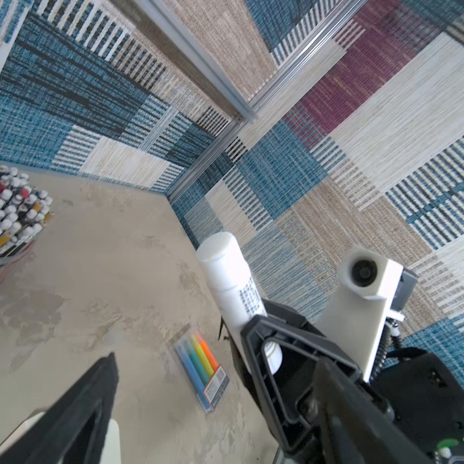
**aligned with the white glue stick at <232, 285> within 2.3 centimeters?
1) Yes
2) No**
1)

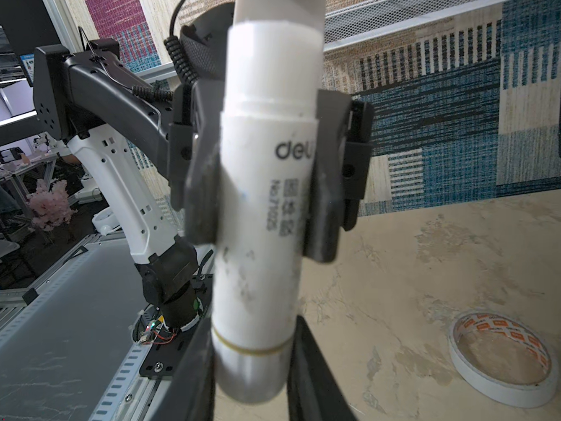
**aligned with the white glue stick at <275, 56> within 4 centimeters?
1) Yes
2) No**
2)

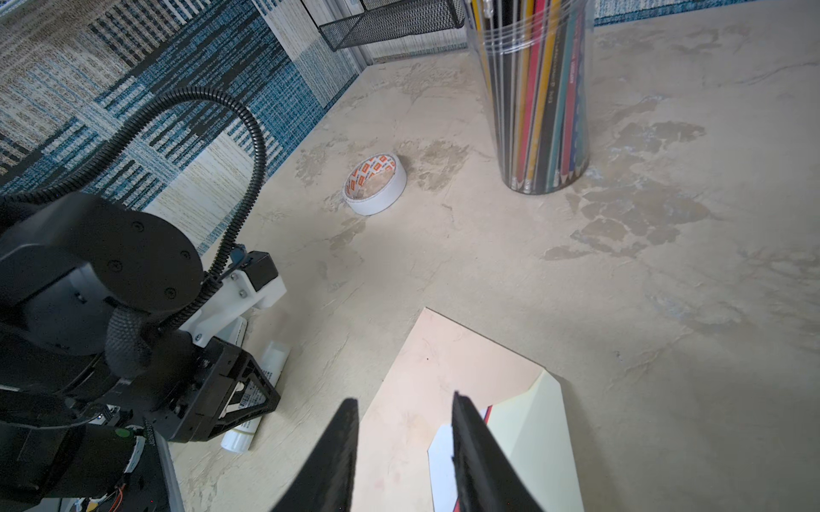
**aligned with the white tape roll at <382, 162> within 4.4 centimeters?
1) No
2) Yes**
2)

